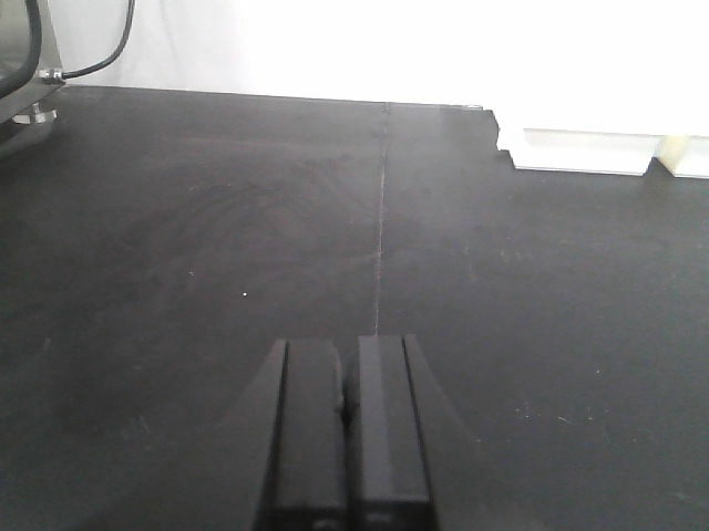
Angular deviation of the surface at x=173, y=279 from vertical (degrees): 90 deg
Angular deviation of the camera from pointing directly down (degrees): 55 deg
